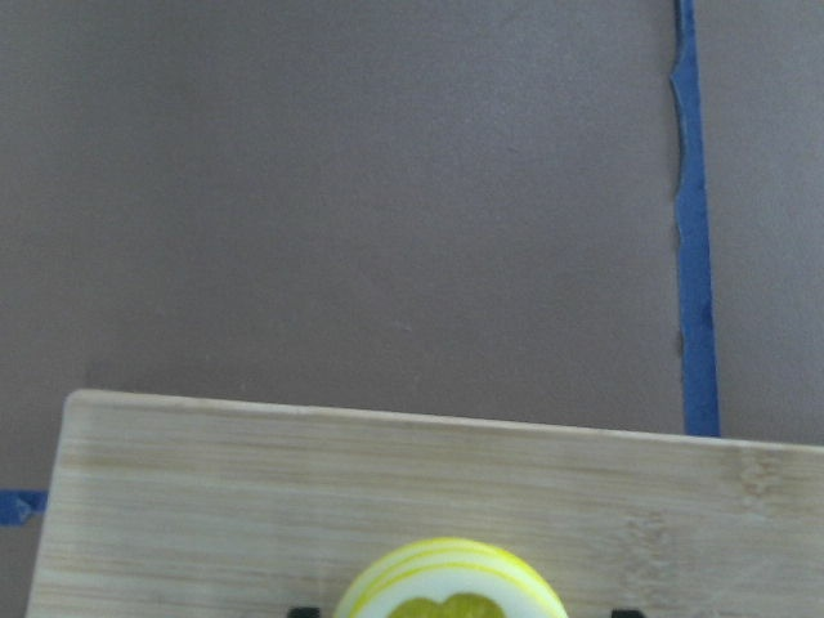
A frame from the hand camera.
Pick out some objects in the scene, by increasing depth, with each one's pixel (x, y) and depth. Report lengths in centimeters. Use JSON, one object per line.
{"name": "wooden cutting board", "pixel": [160, 506], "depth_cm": 15.5}
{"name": "blue tape", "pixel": [17, 506], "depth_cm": 17.2}
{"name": "blue tape", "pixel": [701, 403], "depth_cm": 17.7}

